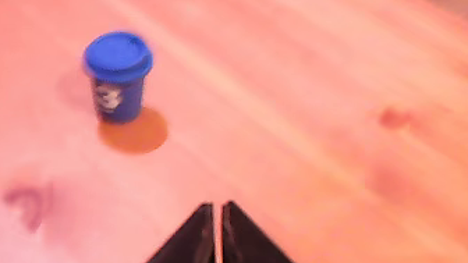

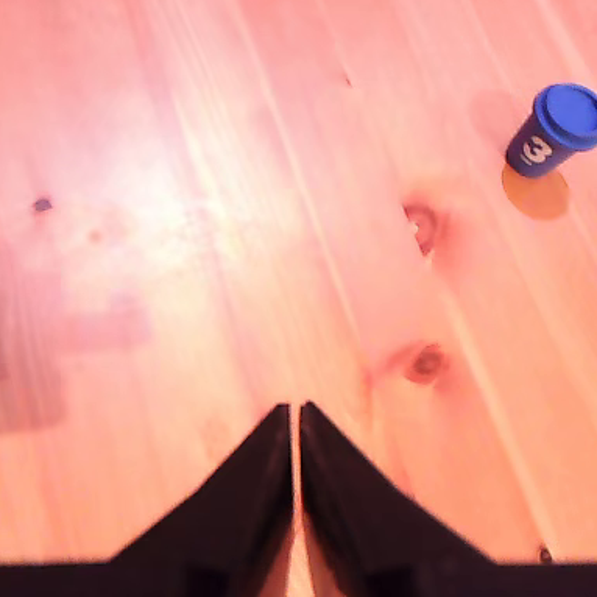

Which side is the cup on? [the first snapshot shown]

left

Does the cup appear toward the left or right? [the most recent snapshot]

right

